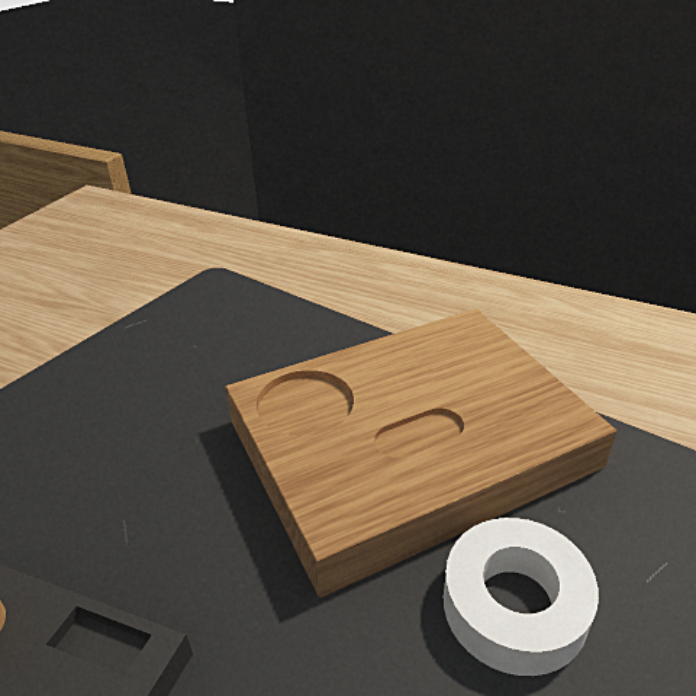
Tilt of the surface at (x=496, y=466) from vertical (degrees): 90
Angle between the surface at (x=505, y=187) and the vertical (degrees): 0
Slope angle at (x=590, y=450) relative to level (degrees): 89
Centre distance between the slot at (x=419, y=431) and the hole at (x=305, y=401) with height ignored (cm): 6.5
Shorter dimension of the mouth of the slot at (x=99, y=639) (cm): 1.7
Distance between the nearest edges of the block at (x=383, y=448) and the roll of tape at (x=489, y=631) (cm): 1.1
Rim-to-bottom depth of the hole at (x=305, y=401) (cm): 0.5
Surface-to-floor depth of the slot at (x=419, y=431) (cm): 0.4
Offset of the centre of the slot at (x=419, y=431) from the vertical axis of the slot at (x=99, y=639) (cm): 16.7
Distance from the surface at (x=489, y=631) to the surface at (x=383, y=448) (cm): 10.2
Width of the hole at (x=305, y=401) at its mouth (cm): 5.2
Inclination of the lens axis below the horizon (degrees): 37
